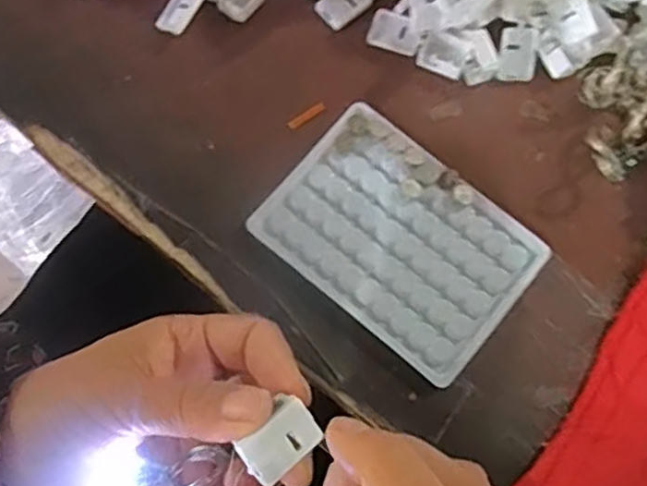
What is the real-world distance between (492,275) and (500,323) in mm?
25

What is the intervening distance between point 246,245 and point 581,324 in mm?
177

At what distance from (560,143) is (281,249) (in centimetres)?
16.4

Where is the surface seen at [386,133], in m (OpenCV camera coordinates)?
(0.033, -0.058, 0.380)

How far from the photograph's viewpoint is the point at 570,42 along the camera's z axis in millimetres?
396

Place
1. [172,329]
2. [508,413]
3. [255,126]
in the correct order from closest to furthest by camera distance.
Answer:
[172,329]
[508,413]
[255,126]

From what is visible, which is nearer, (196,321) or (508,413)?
(196,321)

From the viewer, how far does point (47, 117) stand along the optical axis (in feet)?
1.22

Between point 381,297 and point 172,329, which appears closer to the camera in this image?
point 172,329

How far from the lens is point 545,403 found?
0.35 m

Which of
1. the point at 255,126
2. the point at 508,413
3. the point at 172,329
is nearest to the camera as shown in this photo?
the point at 172,329

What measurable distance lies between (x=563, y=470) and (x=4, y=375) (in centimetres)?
25.8

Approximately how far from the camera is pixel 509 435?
0.35m

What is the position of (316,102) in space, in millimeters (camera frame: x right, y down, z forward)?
(-4, -77, 391)

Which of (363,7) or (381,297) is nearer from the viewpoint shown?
(381,297)

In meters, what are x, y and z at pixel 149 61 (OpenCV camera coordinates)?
(-0.097, -0.100, 0.393)

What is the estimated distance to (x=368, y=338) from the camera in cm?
35.4

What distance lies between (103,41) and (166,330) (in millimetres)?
198

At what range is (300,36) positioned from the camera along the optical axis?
15.88 inches

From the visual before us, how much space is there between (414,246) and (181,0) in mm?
186

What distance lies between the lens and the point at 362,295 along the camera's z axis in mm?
360

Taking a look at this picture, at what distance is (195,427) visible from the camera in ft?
0.76

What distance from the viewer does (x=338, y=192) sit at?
1.226 ft
